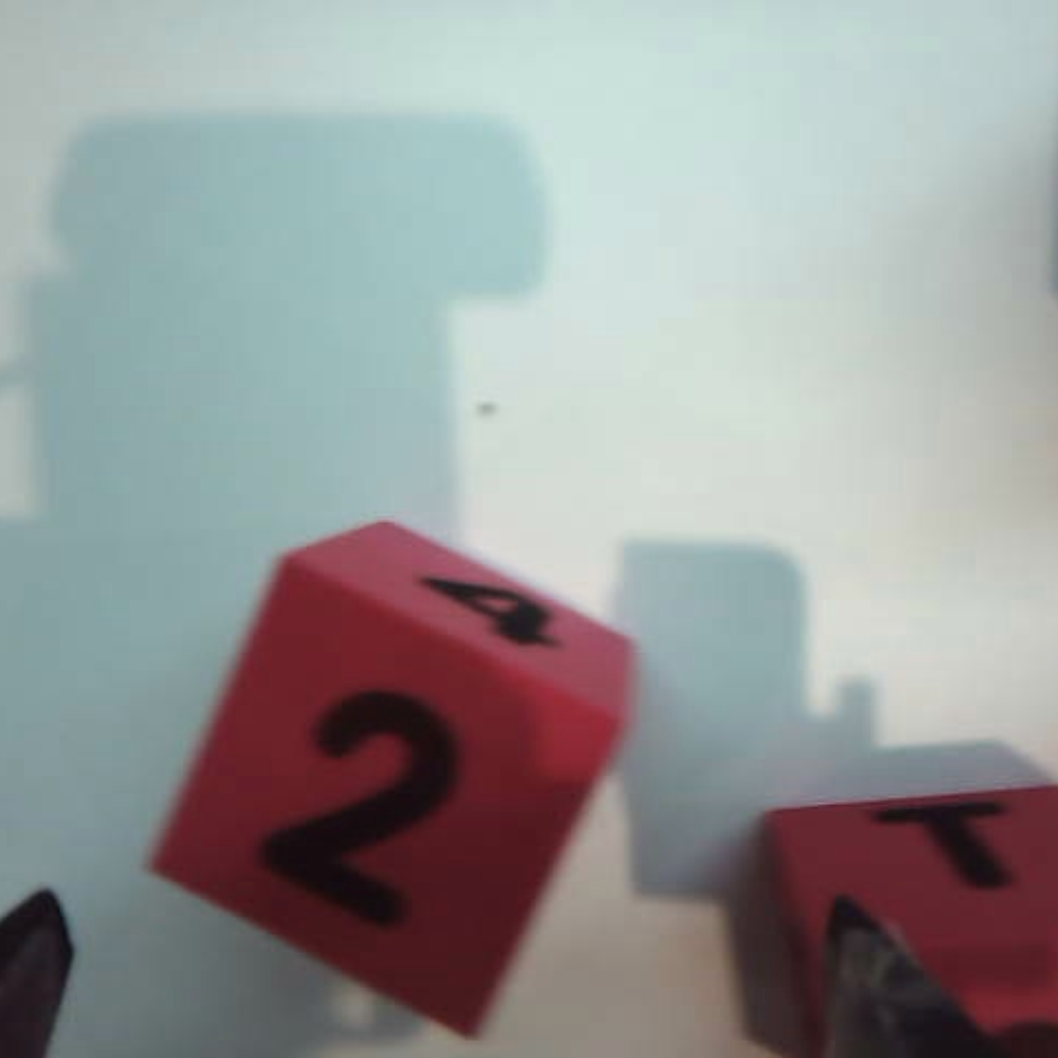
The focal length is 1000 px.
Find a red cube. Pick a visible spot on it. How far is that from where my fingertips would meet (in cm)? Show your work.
Where the fingertips would meet: at (439, 932), depth ≈ 9.5 cm
Red cube: at (391, 774), depth ≈ 13.4 cm
Ahead = object depth - fingertip depth = 13.4 - 9.5 = 3.9 cm
Right of the fingertips ≈ -1.0 cm
Down from the fingertips ≈ -0.5 cm
Total distance = √(ahead² + right² + down²) = √(3.9² + (-1.0)² + (-0.5)²) = 4.1 cm
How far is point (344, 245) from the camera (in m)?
0.178
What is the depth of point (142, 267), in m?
0.183
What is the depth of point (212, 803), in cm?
13.7
